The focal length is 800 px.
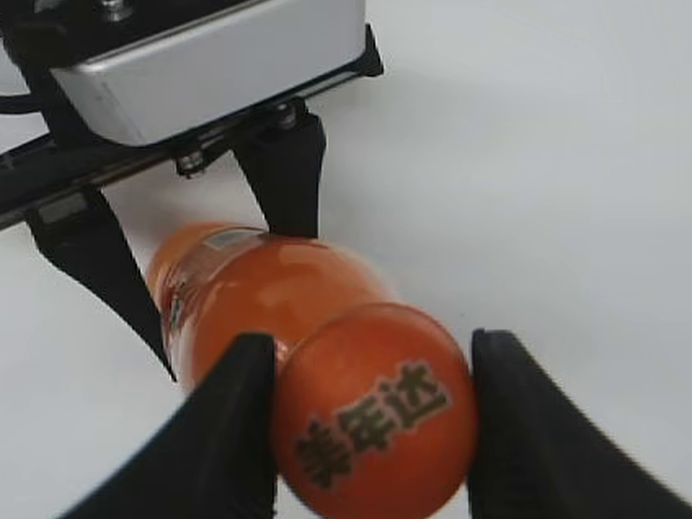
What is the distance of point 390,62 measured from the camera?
38.8 centimetres

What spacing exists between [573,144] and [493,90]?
0.174ft

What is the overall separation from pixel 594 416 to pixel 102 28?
0.342 m

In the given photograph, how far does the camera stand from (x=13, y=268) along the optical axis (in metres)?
0.346

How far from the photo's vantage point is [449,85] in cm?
39.7

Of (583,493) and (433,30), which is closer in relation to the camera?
(583,493)

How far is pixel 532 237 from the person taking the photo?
1.348 feet

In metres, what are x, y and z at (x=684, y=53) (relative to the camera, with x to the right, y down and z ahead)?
(0.186, -0.114, 0.431)

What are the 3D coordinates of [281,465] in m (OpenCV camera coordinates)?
(-0.009, 0.028, 0.112)

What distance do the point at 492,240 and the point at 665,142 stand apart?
116 mm

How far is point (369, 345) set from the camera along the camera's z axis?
4.27 inches

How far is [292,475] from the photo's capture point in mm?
110

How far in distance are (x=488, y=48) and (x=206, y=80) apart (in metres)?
0.256

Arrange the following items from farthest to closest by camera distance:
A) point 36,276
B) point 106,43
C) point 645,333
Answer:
point 645,333 → point 36,276 → point 106,43

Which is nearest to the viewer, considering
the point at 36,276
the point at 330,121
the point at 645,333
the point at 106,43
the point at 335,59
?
the point at 106,43

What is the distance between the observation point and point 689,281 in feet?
1.437

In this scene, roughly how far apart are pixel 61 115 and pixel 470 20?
24.3cm

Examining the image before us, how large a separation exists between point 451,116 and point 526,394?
0.314 m

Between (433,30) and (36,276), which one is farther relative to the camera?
(433,30)

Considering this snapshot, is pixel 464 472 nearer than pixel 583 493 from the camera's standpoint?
No

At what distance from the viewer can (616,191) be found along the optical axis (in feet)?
1.389

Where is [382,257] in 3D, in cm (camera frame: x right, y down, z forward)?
(1.8, -0.1, 39.0)

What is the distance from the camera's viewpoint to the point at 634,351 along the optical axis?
16.92 inches
